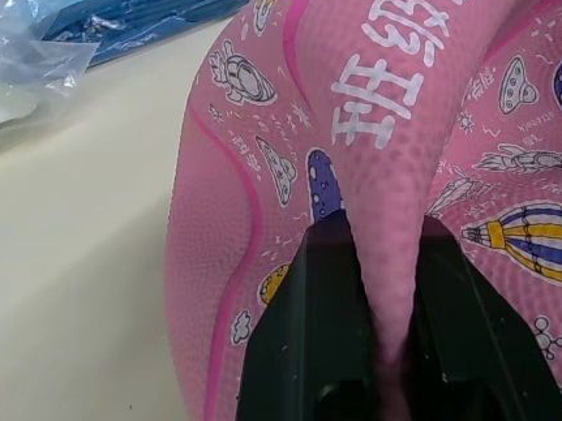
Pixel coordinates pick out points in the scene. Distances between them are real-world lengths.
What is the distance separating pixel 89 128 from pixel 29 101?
4.0cm

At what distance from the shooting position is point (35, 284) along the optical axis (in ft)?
0.880

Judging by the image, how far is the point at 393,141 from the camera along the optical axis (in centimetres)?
6.5

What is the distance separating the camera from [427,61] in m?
0.070

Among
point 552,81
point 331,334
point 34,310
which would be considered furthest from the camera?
point 34,310

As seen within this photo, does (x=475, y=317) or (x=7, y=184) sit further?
(x=7, y=184)

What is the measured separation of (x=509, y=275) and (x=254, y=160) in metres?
0.068

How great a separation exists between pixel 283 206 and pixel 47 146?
10.87 inches

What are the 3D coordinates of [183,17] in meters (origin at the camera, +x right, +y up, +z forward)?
(-0.084, 0.165, 0.428)

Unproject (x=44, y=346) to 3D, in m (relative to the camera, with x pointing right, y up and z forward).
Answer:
(-0.107, -0.061, 0.242)

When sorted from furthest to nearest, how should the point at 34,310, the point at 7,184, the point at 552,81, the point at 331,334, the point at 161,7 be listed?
the point at 161,7
the point at 7,184
the point at 34,310
the point at 552,81
the point at 331,334

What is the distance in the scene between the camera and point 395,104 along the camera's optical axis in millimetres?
66

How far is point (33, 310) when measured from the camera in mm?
258

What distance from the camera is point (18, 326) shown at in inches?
9.96

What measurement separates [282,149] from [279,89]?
0.054 ft

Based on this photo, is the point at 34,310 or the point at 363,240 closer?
the point at 363,240

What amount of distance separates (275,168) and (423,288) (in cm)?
6.8

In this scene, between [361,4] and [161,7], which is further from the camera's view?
[161,7]

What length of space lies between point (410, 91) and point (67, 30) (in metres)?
0.397

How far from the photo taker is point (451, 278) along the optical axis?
0.216 ft

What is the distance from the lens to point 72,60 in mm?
347

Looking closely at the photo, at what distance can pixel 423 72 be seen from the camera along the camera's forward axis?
69 mm

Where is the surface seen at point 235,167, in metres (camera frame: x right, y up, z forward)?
(-0.012, 0.012, 0.138)
